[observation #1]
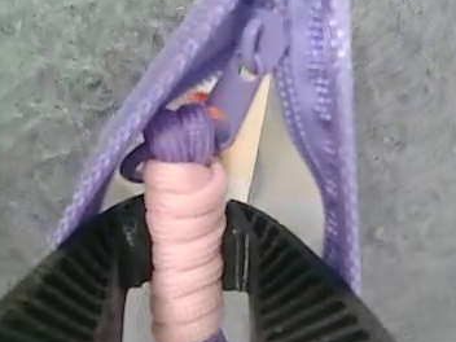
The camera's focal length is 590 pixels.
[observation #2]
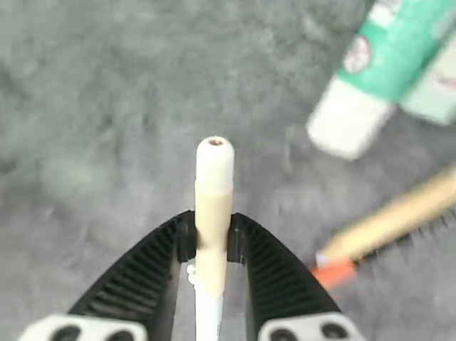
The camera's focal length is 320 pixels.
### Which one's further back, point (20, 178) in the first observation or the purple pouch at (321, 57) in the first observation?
point (20, 178) in the first observation

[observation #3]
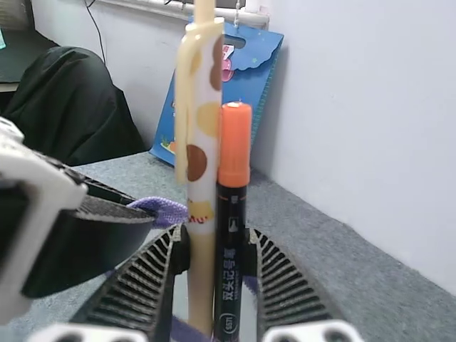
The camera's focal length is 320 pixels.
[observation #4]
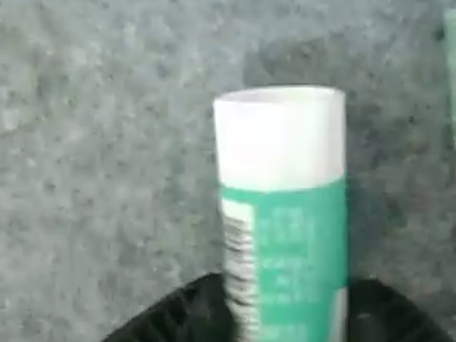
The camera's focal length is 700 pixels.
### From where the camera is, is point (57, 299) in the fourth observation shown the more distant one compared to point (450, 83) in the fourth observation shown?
yes

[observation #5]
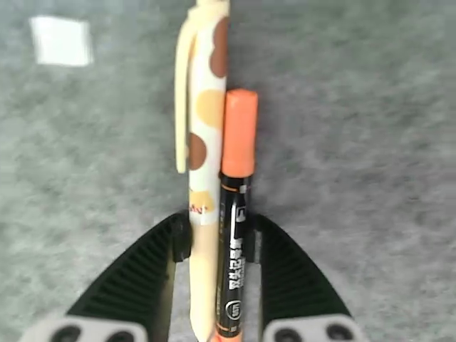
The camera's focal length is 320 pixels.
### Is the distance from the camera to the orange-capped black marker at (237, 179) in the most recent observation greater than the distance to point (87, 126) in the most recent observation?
no

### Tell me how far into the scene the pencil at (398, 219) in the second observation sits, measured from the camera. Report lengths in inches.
5.7 inches

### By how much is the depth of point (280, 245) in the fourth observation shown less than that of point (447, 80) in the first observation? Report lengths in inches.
10.4 inches

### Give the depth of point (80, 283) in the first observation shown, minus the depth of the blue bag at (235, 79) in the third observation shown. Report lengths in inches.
-16.6 inches

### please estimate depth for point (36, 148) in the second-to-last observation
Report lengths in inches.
4.9 inches

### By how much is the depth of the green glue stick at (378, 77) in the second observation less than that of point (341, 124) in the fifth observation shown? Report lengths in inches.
0.8 inches

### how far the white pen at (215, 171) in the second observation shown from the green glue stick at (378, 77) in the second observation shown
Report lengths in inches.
2.5 inches

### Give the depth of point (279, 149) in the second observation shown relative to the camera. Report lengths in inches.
5.3 inches

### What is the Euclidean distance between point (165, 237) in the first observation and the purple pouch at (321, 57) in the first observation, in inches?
1.8 inches

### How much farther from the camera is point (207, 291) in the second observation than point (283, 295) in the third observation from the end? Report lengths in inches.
2.1 inches

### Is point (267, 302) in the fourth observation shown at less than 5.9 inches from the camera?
yes

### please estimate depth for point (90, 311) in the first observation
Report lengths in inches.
4.0 inches

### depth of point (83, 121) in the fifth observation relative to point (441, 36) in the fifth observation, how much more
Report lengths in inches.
0.9 inches

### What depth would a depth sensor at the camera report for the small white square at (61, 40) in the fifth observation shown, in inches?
5.0 inches

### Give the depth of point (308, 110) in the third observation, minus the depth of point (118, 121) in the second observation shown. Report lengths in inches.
14.4 inches

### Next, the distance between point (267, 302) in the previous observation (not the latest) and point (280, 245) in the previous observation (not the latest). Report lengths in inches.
0.4 inches

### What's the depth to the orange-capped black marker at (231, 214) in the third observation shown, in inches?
4.7 inches

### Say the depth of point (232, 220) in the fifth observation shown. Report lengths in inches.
4.9 inches

